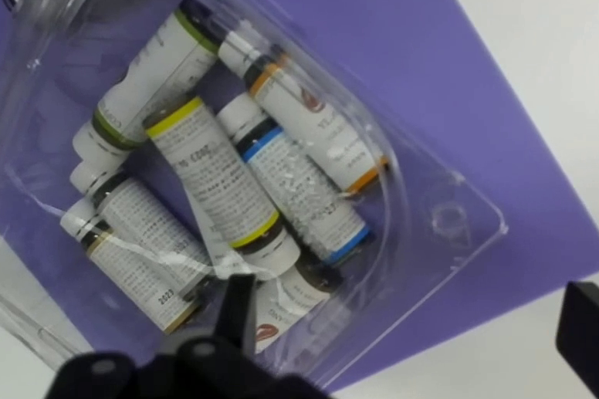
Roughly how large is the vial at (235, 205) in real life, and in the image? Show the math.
True span ≈ 8.0 cm
Edges: (165, 104), (282, 273)
Apparent span = √((282 − 165)² + (273 − 104)²) = 206 px
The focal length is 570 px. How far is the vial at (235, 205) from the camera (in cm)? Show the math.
Depth = focal length × true span / apparent span = 570 × 8.0 / 206 = 22.1 cm
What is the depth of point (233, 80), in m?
0.23
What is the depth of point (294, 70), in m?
0.21
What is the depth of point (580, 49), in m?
0.20
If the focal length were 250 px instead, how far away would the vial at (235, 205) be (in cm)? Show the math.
Depth = focal length × true span / apparent span = 250 × 8.0 / 206 = 9.7 cm
